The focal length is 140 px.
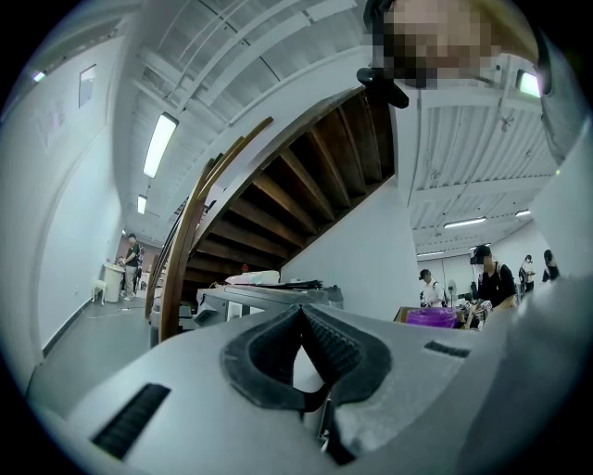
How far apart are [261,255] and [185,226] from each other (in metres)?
0.997

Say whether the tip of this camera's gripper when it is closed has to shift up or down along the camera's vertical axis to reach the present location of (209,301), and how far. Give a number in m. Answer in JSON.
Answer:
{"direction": "down", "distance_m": 0.257}

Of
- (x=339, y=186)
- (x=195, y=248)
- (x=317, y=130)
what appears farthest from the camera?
(x=339, y=186)

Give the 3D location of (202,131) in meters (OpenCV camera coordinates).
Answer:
(-1.126, -1.224, 1.219)

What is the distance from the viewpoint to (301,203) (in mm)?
1471

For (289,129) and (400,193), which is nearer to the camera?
(289,129)

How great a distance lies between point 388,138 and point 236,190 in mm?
1615

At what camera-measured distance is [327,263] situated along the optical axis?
1762 millimetres

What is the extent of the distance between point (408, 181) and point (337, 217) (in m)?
1.075

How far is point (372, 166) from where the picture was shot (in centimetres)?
141.9

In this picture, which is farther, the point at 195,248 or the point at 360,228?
the point at 360,228

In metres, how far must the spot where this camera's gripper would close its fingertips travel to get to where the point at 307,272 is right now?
1.827

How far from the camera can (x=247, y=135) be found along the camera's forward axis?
104.7 centimetres

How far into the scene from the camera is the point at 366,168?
1.468 meters

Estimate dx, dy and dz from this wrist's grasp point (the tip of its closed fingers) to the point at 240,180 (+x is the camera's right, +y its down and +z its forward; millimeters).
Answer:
(-437, -461, 842)

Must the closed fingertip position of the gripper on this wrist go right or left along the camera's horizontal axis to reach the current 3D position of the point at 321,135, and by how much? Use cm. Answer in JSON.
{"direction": "right", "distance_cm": 17.7}

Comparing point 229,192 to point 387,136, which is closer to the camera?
point 229,192

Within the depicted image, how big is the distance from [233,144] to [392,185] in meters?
2.020

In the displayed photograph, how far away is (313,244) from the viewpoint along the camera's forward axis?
1.930 meters

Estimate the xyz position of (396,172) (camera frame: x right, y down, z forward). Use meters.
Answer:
(1.249, -0.813, 1.487)

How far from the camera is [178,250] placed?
1009 mm

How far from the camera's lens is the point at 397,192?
1589 mm

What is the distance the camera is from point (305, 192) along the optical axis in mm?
1281

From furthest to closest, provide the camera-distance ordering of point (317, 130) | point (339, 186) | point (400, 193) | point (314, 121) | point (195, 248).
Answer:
point (400, 193)
point (339, 186)
point (195, 248)
point (317, 130)
point (314, 121)

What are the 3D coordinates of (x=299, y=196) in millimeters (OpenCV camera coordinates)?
(13, -388, 1346)

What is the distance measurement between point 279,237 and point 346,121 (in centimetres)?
128.0

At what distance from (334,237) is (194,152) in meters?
2.261
